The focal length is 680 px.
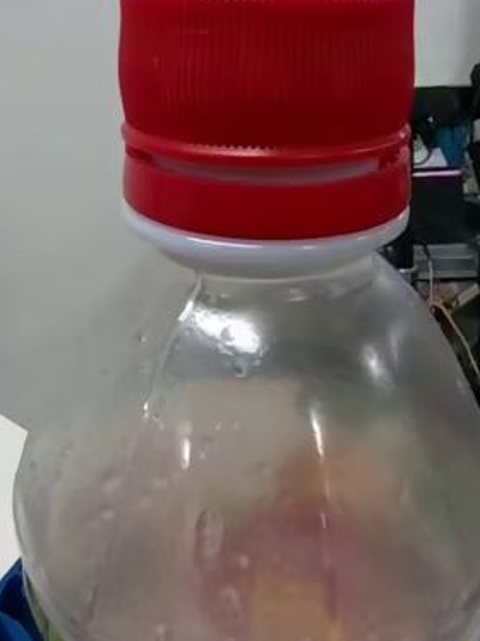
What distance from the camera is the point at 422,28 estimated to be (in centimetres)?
266.8

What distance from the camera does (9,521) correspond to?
2.665 ft

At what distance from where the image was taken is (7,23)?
4.869 feet

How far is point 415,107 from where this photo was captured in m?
0.829

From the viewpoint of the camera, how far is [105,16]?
5.404 feet

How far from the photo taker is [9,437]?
3.215ft

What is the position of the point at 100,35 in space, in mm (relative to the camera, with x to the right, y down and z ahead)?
(-344, -703, 1651)

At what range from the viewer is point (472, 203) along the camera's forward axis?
80.84 inches

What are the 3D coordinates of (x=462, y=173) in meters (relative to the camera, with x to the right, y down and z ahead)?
(0.635, -0.420, 1.905)

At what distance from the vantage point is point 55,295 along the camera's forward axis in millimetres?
1743

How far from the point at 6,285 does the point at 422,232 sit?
1161 mm

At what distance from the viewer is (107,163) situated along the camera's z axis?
1.750 meters

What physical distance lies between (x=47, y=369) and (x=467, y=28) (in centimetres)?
236.6

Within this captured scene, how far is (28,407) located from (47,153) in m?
0.650

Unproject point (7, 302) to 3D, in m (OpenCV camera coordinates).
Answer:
(-0.565, -0.044, 1.650)

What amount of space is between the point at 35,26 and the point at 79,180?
1.213 feet

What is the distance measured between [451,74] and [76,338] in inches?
82.02
